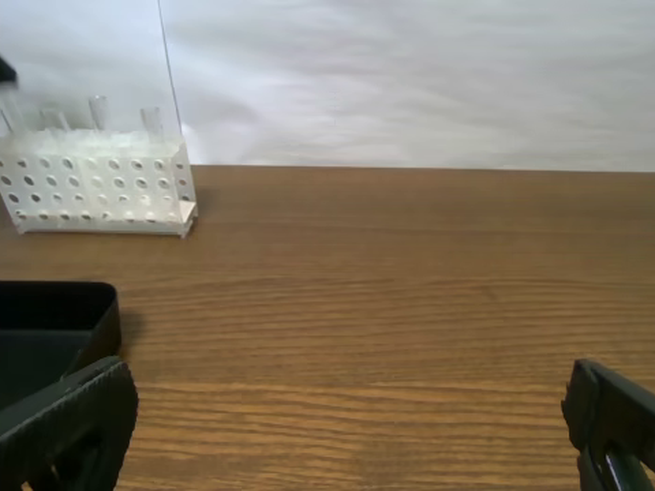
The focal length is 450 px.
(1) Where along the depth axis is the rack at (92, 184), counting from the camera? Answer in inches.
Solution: I'd say 17.7 in.
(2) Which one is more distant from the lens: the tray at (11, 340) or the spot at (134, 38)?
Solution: The spot at (134, 38) is more distant.
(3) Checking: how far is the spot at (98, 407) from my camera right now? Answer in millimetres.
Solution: It's roughly 85 mm from the lens.
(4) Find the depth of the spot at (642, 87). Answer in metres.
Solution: Looks like 0.556 m.
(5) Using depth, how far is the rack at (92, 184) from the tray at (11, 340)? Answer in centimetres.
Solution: That's roughly 17.1 cm.
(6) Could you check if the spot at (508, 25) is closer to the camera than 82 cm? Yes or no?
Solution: Yes
